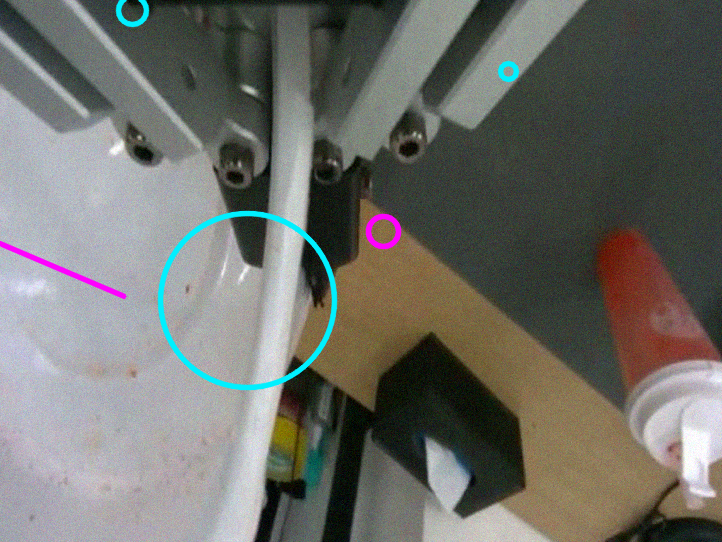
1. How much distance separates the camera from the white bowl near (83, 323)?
16.8 cm
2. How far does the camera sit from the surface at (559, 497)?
74.6 cm
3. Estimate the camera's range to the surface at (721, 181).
44.3 cm
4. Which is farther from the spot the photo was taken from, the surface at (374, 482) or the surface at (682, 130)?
The surface at (374, 482)
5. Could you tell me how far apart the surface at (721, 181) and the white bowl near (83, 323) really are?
57.5 cm
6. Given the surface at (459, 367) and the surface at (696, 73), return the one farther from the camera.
The surface at (459, 367)
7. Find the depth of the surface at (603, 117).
43.6 cm
